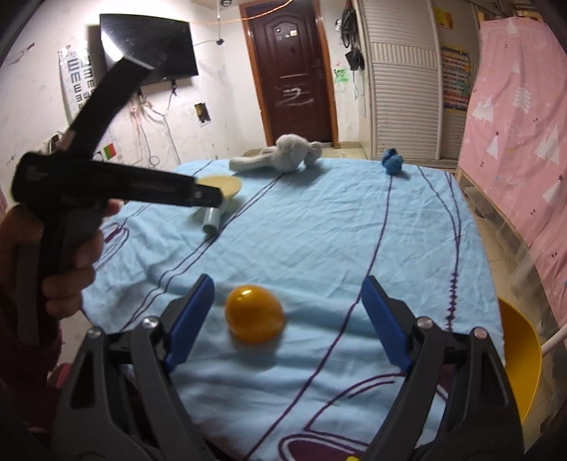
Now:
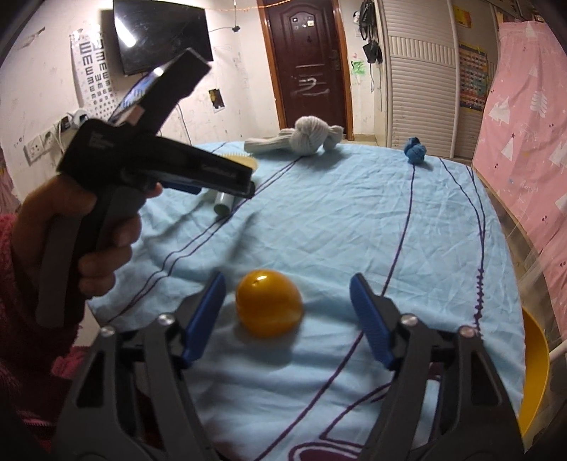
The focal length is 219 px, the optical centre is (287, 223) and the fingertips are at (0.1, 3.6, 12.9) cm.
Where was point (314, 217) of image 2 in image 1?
[294, 234]
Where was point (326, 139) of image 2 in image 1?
[306, 156]
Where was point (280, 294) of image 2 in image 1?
[263, 306]
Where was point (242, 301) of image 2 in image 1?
[231, 312]
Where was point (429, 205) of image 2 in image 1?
[404, 214]
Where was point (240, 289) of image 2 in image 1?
[228, 302]
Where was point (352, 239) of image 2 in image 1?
[329, 252]
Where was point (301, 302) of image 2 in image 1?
[283, 312]
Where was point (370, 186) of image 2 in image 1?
[348, 200]
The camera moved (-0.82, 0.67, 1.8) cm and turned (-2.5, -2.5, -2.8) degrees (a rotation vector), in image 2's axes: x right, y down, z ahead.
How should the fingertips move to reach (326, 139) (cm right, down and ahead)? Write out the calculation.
Match in image 1: (306, 156)
Lens distortion: small
With the camera's turn undone = (306, 156) rotated by (2.5, 2.5, 2.8) degrees = (320, 146)
Disparity in y = 146 - 139 = 7 px, too small to triangulate
Depth ≈ 30.2 cm
Right of the camera ≈ 5.7 cm
Down from the camera ≈ -12.3 cm
From the fingertips = (right, down, depth) - fingertips = (5.7, -12.3, 30.2) - (0.1, 3.6, 12.9) = (5.6, -15.9, 17.3) cm
Between the fingers? no
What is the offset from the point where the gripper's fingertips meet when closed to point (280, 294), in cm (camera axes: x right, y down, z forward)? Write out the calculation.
Match in image 1: (263, 306)
Lens distortion: too large to triangulate
Depth ≈ 11.0 cm
Right of the camera = (x - centre x) · depth / focal length = (280 - 287) · 11.0 / 219 = -0.4 cm
Down from the camera = (y - centre y) · depth / focal length = (294 - 223) · 11.0 / 219 = 3.6 cm
From the fingertips = (right, down, depth) - fingertips = (-0.4, 3.6, 11.0) - (0.1, 3.6, 12.9) = (-0.5, 0.0, -1.9) cm
Between the fingers? yes
